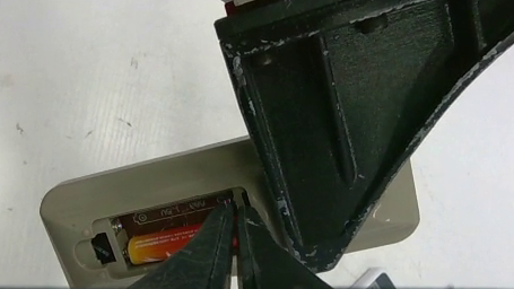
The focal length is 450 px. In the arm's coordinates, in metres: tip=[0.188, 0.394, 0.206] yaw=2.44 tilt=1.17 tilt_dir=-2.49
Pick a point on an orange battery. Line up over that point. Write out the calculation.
Orange battery: at (166, 244)
Going straight down, the gripper lands at: (232, 218)
Gap right in the image ~ -0.018 m
Gap up in the image ~ -0.008 m
Image right, in the arm's axes = (cos(yaw), sin(yaw)) = (cos(2.44), sin(2.44)) = (-0.764, 0.645)
Image up, in the arm's axes = (-sin(yaw), cos(yaw)) = (-0.645, -0.764)
Move = gap right * image right + gap up * image up = -0.018 * (-0.764, 0.645) + (-0.008) * (-0.645, -0.764) = (0.019, -0.005) m
New position = tip + move = (0.188, 0.394) + (0.019, -0.005) = (0.207, 0.389) m
Length of the move = sqrt(0.019**2 + (-0.005)**2) = 0.01965 m
Lined up before moving (within 0.02 m)? 0.01965 < 0.02, so yes
